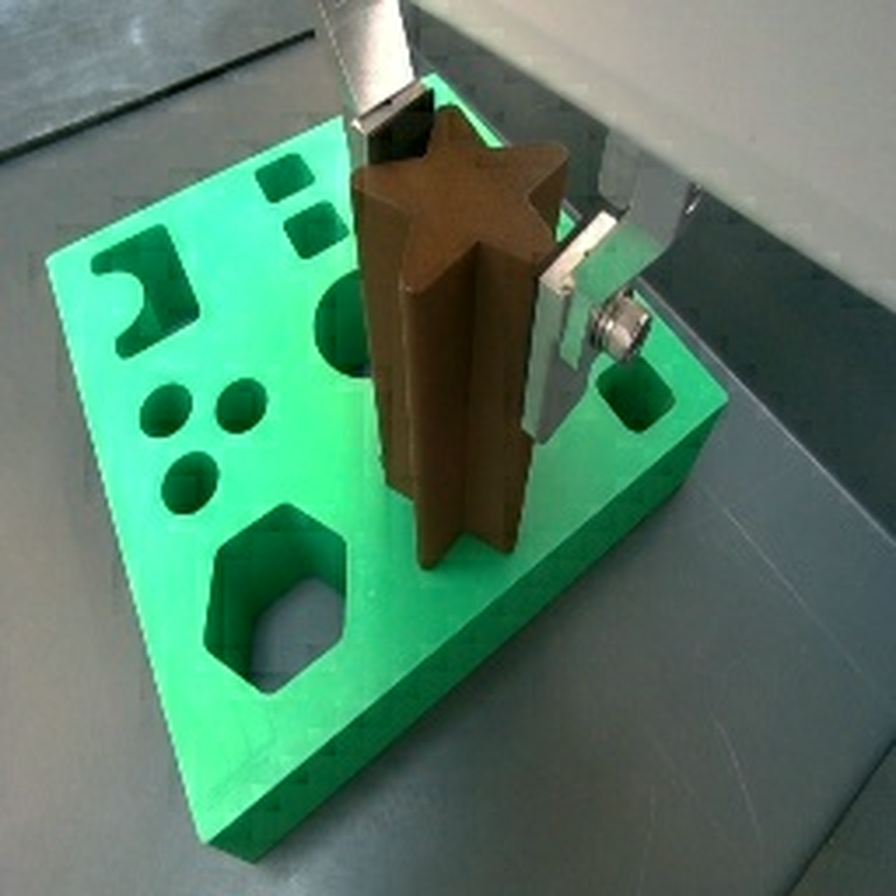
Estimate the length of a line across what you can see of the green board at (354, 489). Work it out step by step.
Actual size: about 23.7 cm
Edges: (119, 222), (493, 648)
Size in pixels = sqrt((493 - 119)^2 + (648 - 222)^2) = 567 px
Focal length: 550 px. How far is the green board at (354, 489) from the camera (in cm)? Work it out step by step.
Distance from the camera = focal length * actual size / size in pixels = 550 * 23.7 / 567 = 23.0 cm
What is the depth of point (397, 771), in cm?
20.7
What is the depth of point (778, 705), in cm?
21.7
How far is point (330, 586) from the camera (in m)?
0.236
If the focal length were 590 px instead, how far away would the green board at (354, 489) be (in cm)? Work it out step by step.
Distance from the camera = focal length * actual size / size in pixels = 590 * 23.7 / 567 = 24.7 cm
